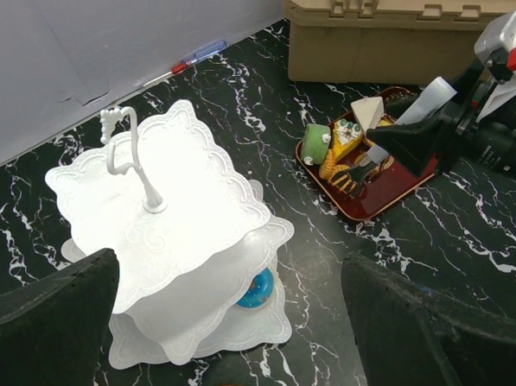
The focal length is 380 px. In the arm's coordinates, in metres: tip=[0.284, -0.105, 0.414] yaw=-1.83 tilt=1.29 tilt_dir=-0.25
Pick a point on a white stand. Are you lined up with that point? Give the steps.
White stand: pixel (196, 237)
Where the gripper would land if lowered straight down: (240, 339)
Offset right in the picture ≈ -0.032 m
Offset up in the picture ≈ 0.059 m
Picture right, in the arm's axes = (cos(yaw), sin(yaw)) = (cos(-1.83), sin(-1.83)) = (-0.256, -0.967)
Picture up, in the arm's axes = (-sin(yaw), cos(yaw)) = (0.967, -0.256)
Move = offset right · picture right + offset up · picture up = -0.032 · (-0.256, -0.967) + 0.059 · (0.967, -0.256) = (0.065, 0.016) m
Goal = tip + move = (0.284, -0.105) + (0.065, 0.016) = (0.349, -0.089) m
Distance to move = √(0.065² + 0.016²) = 0.067 m
Lined up (within 0.02 m)? 0.067 ≥ 0.02, so no
